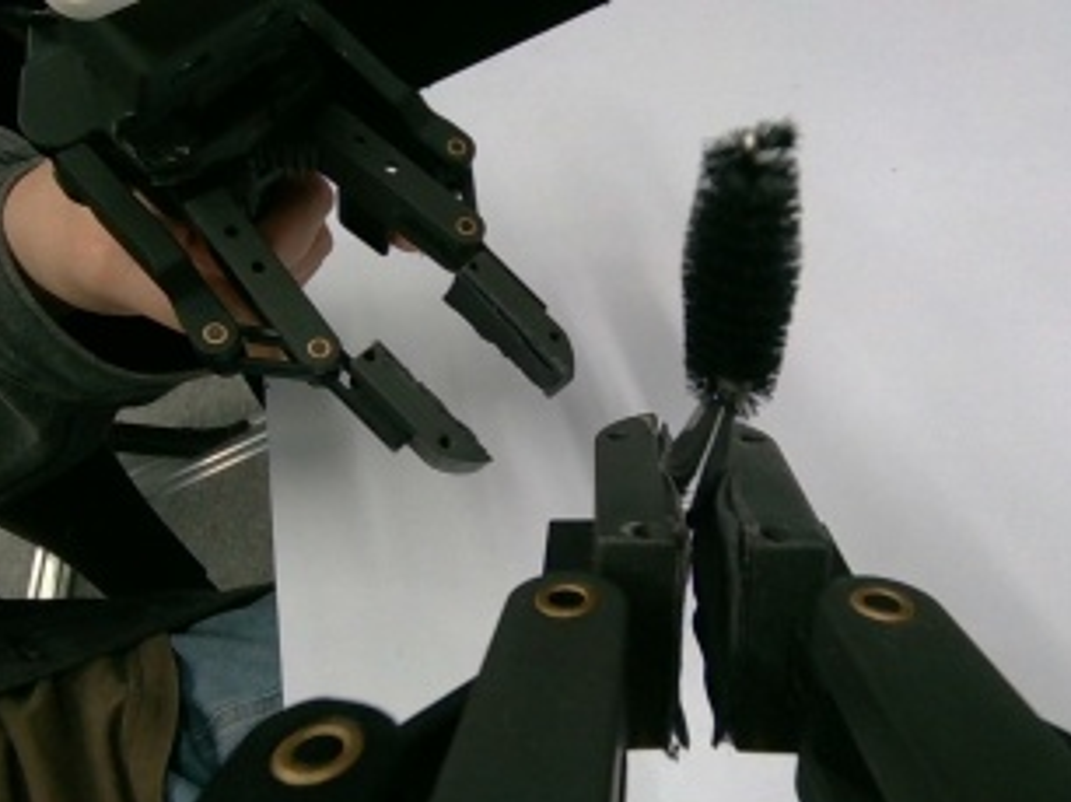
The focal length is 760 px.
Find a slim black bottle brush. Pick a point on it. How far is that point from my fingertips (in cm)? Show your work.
Where the fingertips would meet: pixel (660, 479), depth ~ 11.2 cm
Slim black bottle brush: pixel (743, 250), depth ~ 8.4 cm
Forward = object depth - fingertip depth = 8.4 - 11.2 = -2.8 cm
Right of the fingertips ~ 0.7 cm
Down from the fingertips ~ -2.7 cm
Straight-line distance = sqrt(forward**2 + right**2 + down**2) = sqrt((-2.8)**2 + 0.7**2 + (-2.7)**2) = 4.0 cm
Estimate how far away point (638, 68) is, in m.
0.423
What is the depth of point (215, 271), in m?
0.191
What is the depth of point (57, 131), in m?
0.164
